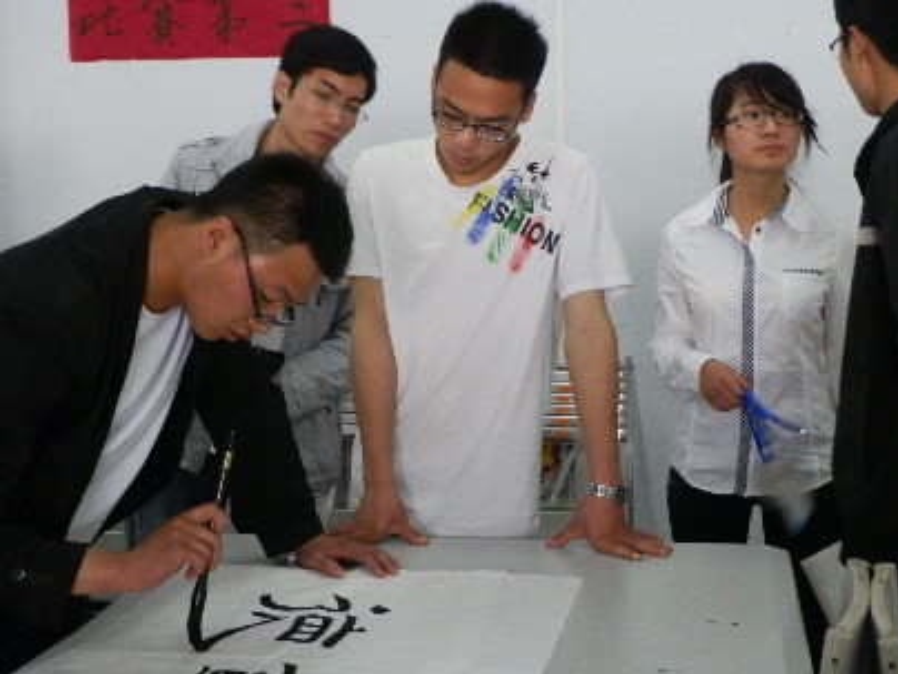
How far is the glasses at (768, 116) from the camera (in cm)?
252.5
